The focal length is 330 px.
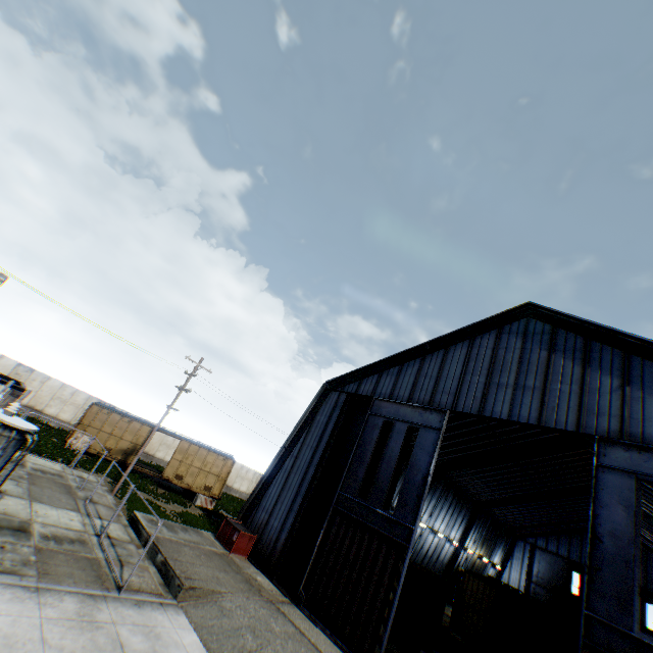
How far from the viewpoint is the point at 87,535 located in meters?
13.1

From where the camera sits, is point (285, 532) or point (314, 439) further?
point (314, 439)

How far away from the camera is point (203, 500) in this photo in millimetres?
27891

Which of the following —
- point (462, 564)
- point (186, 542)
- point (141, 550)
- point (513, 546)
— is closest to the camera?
point (141, 550)

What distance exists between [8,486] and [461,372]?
69.8ft

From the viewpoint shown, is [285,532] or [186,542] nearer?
[186,542]

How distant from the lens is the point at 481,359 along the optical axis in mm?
16844

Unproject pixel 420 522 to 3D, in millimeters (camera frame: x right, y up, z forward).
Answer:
(9241, -19231, 31969)

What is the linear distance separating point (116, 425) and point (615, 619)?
31.2 metres

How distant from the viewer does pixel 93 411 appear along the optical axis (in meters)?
26.9

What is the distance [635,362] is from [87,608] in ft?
65.9

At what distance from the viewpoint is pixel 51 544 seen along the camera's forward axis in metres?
11.2

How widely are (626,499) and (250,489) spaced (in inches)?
1620

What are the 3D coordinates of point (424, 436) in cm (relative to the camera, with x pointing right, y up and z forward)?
(485, -540, 1608)

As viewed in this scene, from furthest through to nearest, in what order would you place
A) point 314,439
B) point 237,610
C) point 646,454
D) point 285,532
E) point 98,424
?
point 98,424
point 314,439
point 285,532
point 237,610
point 646,454

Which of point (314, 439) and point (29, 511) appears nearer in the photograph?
point (29, 511)

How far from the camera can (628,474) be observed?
10914 mm

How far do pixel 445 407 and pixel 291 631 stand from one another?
11203 millimetres

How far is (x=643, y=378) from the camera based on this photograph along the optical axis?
485 inches

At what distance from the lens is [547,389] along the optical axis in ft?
46.3

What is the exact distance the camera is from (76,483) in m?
18.2

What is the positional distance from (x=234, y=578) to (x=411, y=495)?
8723 mm

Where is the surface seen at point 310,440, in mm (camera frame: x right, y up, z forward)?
(-1006, -7236, 20766)
